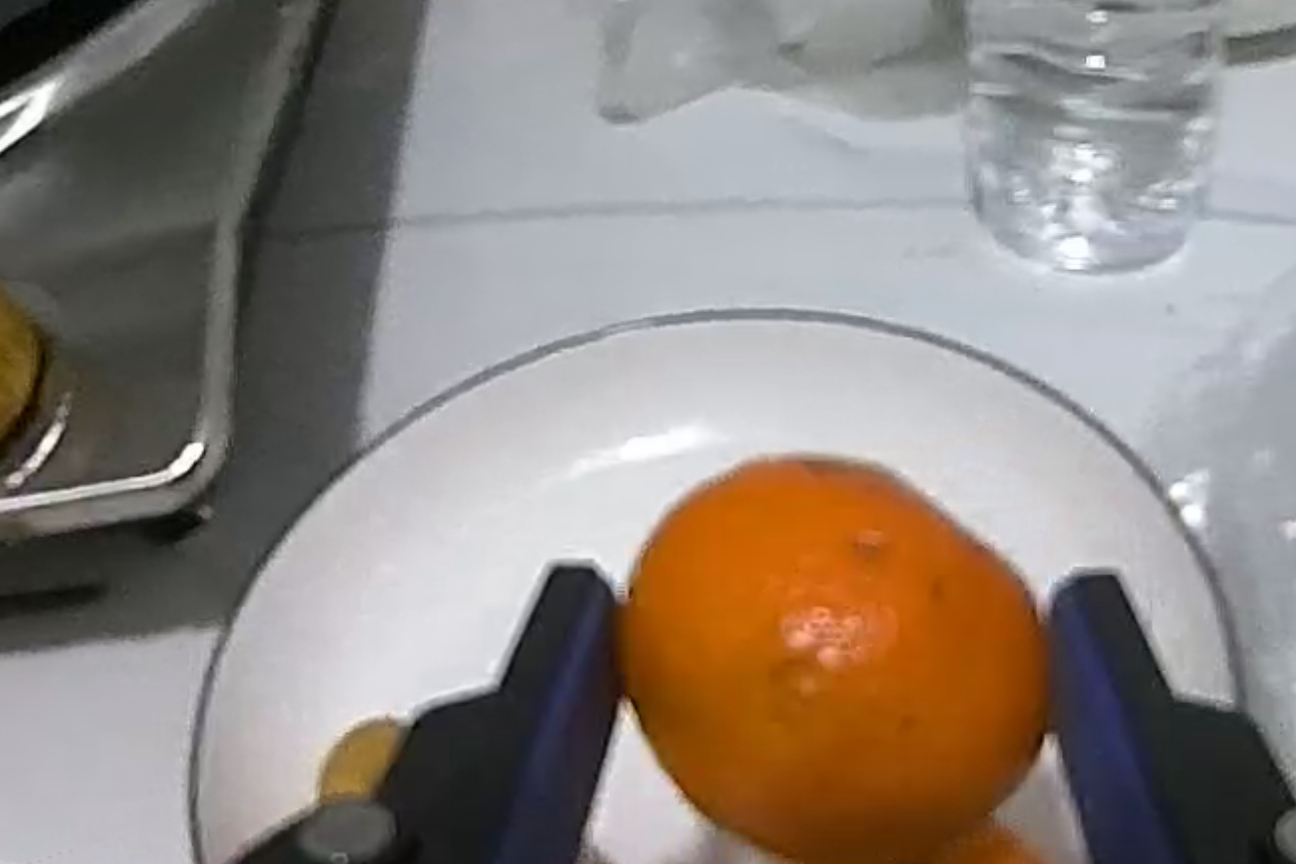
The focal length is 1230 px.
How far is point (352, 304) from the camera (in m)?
0.329
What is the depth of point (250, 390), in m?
0.305
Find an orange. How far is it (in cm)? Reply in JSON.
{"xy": [827, 653], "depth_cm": 10.3}
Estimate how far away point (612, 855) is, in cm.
19.3
